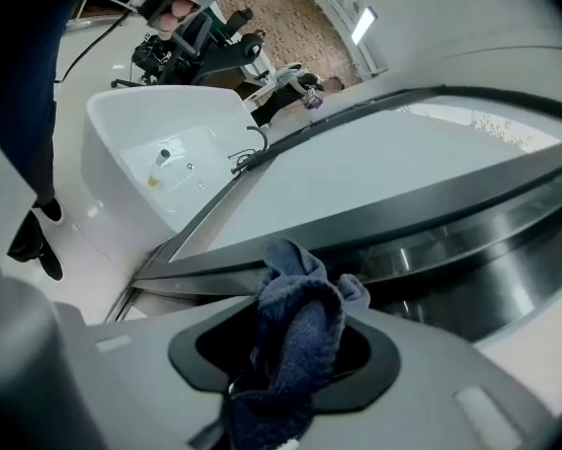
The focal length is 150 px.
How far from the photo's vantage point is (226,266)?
26.9 centimetres

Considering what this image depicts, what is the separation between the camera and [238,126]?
4.590 ft

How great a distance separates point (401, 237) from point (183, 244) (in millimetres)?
1056

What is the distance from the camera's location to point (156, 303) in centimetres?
41.3

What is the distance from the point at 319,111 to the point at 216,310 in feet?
9.520

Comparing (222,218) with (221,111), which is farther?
(221,111)

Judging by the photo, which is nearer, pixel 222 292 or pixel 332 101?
pixel 222 292

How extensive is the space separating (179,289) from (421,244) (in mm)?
467

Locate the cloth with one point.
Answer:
[295,344]

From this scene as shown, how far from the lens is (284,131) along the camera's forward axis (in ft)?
7.994

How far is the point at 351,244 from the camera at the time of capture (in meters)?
0.172

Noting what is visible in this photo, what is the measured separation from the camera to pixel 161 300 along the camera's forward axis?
40.6cm

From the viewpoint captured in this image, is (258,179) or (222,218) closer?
(222,218)

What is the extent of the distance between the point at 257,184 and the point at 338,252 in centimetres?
89.9

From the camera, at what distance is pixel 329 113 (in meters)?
2.089

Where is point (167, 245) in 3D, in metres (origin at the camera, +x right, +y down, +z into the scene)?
(-0.695, 0.128, 0.810)

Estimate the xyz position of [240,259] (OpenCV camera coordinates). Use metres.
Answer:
(-0.071, 0.061, 0.260)

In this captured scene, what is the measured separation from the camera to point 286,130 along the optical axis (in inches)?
95.19
